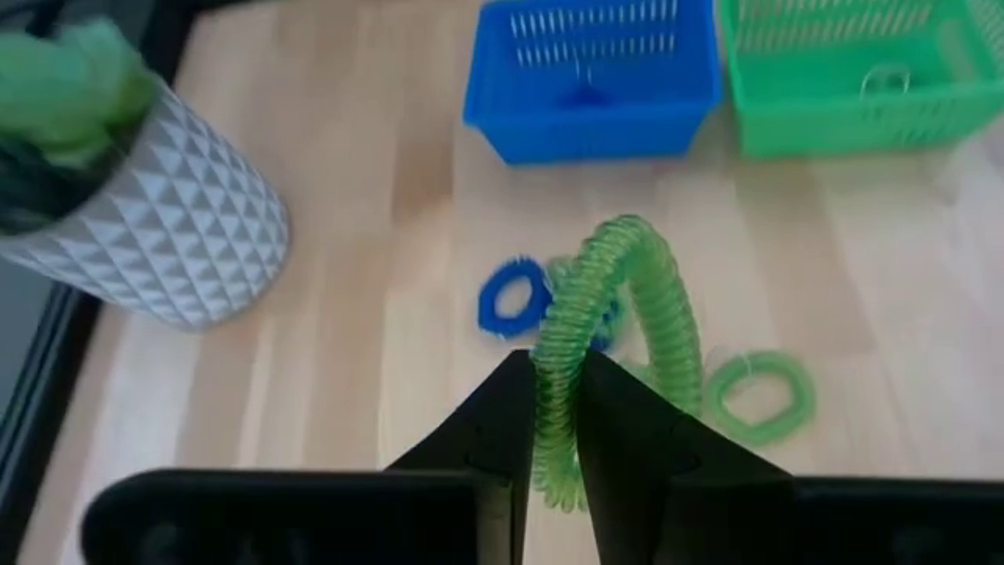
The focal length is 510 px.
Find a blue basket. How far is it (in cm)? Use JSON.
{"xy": [593, 87], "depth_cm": 37.5}
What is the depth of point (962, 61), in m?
0.305
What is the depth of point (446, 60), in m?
0.429
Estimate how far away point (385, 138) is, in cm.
40.4
